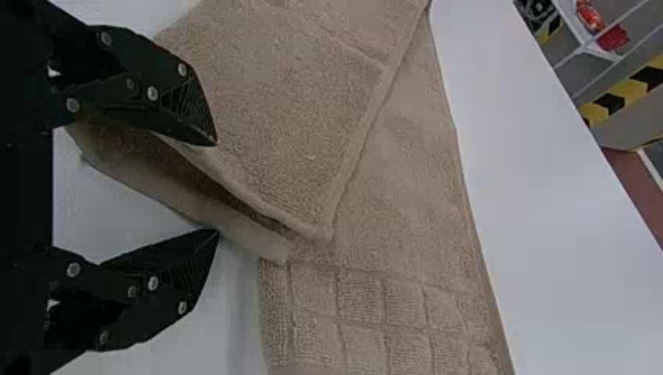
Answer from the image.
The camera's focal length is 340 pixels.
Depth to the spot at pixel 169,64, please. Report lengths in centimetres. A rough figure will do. I'd say 15 centimetres.
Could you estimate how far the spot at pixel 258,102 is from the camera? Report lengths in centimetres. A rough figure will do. Roughly 25 centimetres from the viewpoint.
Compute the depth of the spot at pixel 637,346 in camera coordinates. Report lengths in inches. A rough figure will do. Approximately 11 inches.
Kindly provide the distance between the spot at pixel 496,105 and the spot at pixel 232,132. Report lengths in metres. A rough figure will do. Roughly 0.30 metres.
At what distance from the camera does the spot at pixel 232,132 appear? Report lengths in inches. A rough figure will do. 9 inches or so.
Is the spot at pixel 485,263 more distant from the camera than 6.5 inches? yes
